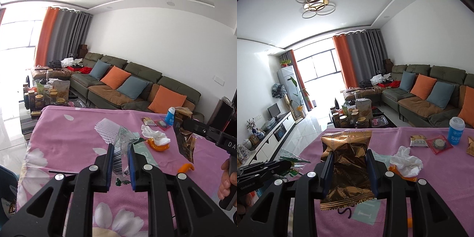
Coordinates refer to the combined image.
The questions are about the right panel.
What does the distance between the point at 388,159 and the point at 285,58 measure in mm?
4098

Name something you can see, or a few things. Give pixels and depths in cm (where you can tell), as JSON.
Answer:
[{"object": "crumpled gold snack wrapper", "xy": [348, 160], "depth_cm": 10.6}, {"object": "blue cup", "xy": [456, 133]}]

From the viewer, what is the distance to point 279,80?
9.042ft

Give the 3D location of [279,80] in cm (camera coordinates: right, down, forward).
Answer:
(-234.7, -123.1, 276.3)

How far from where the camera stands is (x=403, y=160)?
24.2 centimetres

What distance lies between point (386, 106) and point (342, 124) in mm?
1521

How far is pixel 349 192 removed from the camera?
0.095 meters

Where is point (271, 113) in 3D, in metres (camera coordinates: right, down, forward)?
(-1.982, -0.153, 2.108)

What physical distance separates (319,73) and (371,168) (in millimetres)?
4327

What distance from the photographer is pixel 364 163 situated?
0.105m

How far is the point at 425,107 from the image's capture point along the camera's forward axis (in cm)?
115.5

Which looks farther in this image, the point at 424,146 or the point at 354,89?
the point at 354,89

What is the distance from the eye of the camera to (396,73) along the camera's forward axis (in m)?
2.540

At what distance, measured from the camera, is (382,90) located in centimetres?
233.4

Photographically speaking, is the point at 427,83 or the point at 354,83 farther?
the point at 354,83

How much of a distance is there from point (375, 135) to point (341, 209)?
0.901ft

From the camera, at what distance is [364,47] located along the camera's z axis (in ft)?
10.251

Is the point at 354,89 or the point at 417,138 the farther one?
the point at 354,89
